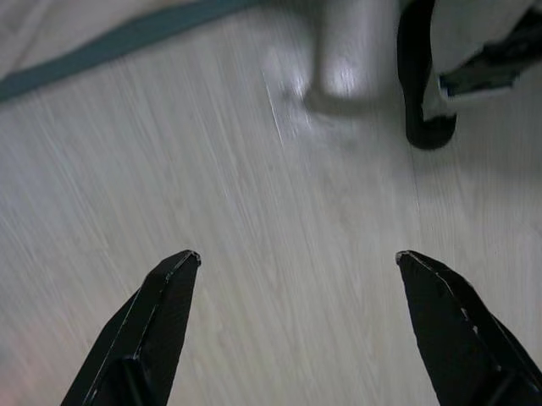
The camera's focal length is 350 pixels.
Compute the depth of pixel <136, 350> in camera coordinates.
67 mm
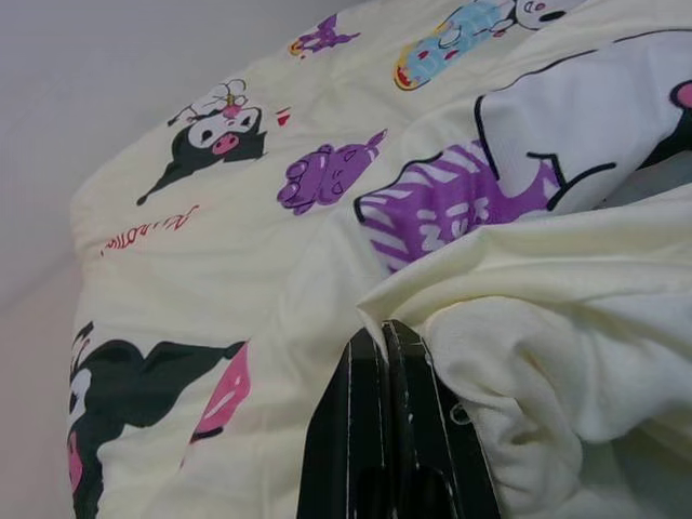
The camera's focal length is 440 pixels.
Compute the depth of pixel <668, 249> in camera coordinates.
91 mm
